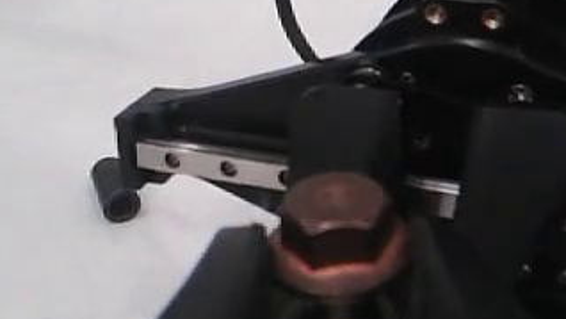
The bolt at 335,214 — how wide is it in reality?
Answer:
Around 1.5 centimetres, I'd say.
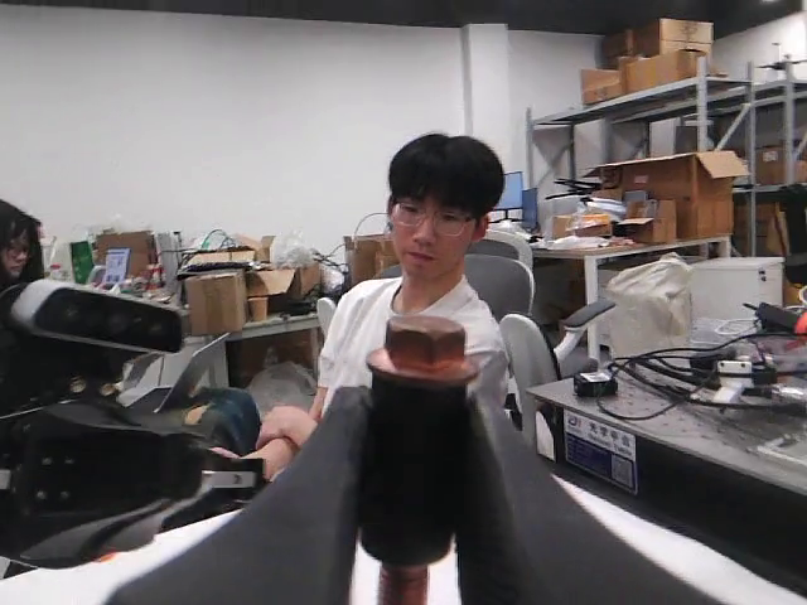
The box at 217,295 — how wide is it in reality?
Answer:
Around 19.8 centimetres, I'd say.
